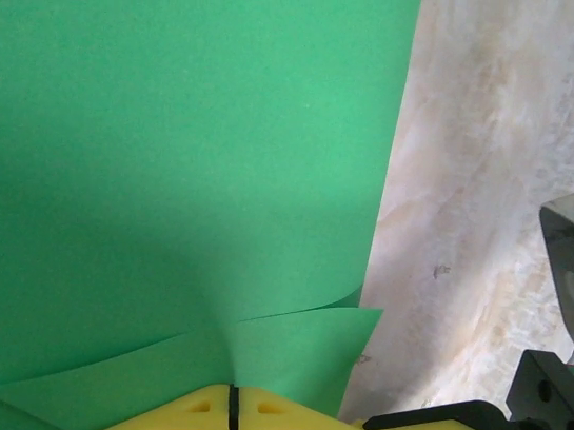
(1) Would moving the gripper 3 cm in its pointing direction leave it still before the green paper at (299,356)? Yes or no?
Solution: No
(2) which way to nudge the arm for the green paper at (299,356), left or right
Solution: Right
